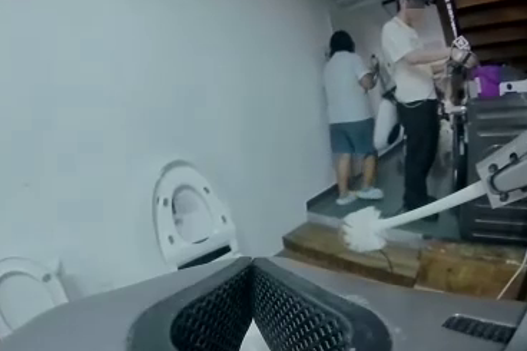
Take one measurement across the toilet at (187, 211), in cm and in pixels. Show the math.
Physical span ≈ 37.9 cm
Edge pixels: (153, 220), (223, 203)
Span in the image = √((223 - 153)² + (220 - 203)²) = 72 px
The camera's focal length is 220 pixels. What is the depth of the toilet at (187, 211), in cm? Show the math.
Depth = focal length · physical span / span in the image = 220 · 37.9 / 72 = 115.8 cm
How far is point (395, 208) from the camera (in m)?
1.644
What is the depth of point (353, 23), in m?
2.698
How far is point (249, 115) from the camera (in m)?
1.549
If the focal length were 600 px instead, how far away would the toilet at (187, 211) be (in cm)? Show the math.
Depth = focal length · physical span / span in the image = 600 · 37.9 / 72 = 315.8 cm
